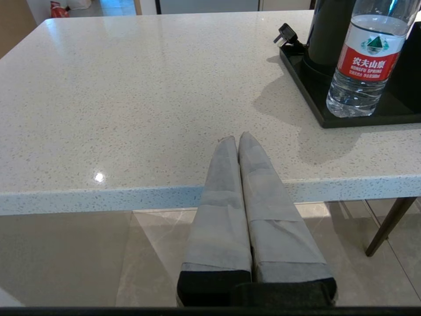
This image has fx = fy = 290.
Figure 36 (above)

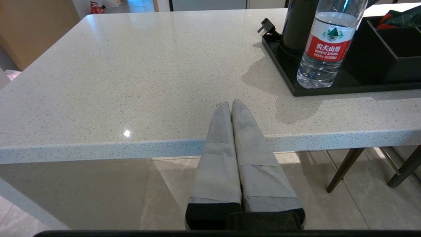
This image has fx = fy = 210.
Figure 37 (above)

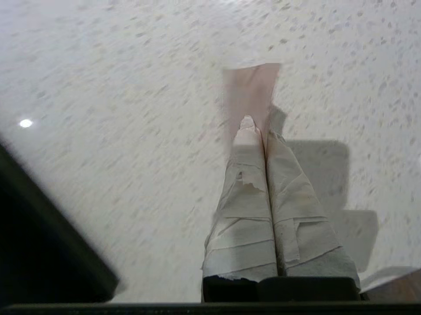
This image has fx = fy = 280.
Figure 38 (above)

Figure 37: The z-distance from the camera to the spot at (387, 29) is 0.384 m.
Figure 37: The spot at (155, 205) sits 1.168 m from the camera.
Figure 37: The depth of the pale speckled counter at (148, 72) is 0.428 m.
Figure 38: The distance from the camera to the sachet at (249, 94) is 0.179 m.
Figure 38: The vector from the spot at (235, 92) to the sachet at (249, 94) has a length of 0.010 m.
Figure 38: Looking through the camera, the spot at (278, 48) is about 0.169 m away.
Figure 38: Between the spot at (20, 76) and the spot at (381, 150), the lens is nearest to the spot at (381, 150).
